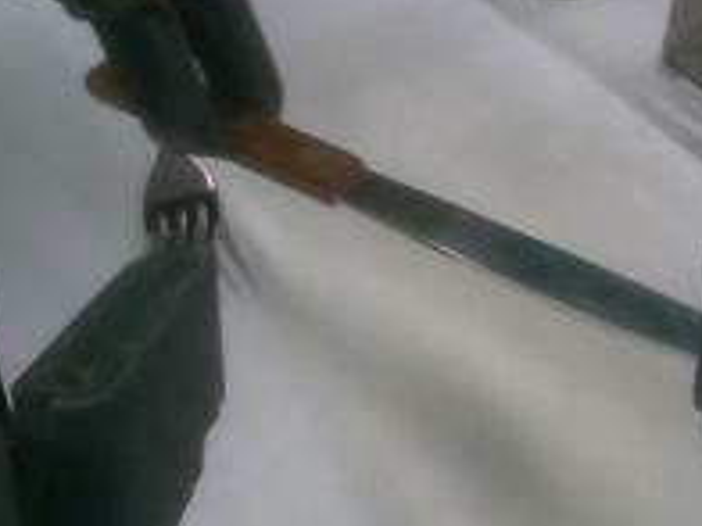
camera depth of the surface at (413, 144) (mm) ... 265
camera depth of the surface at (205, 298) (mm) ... 93
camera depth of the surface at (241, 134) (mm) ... 203
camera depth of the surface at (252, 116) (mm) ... 207
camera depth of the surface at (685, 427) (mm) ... 190
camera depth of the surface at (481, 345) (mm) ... 212
